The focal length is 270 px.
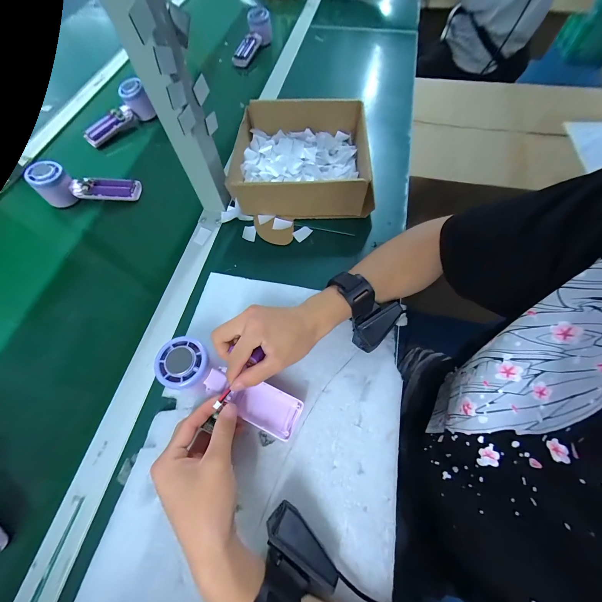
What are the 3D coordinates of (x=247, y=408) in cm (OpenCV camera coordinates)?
(-5.9, 11.9, 29.3)

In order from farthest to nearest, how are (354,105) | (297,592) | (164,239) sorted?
(164,239) → (354,105) → (297,592)

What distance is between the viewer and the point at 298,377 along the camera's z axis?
329 millimetres

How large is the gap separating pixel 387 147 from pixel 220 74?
53.2cm

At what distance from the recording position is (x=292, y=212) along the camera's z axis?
1.427 feet

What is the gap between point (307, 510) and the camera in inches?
10.57

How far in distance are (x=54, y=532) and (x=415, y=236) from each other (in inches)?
20.60

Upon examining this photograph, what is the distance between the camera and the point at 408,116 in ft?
1.783

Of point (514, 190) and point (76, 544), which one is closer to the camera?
point (76, 544)

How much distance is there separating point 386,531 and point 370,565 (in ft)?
0.101

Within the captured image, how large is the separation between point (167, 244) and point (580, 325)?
838 mm

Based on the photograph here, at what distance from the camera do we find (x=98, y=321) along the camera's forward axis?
29.47 inches

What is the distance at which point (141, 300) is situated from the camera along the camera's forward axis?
0.806 meters

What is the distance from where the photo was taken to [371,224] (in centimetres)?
43.4

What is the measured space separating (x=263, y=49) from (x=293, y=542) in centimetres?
102.3

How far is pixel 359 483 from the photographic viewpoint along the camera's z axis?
0.907 ft

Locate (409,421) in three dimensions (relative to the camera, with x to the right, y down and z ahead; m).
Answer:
(0.176, 0.196, 0.430)

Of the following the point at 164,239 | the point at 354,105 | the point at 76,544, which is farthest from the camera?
the point at 164,239

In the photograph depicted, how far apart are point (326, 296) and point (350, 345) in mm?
74

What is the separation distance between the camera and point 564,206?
219mm

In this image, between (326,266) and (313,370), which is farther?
(326,266)

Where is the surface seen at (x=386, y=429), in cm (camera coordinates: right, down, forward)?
(9.5, 14.3, 29.6)

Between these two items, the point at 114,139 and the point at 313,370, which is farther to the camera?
the point at 114,139
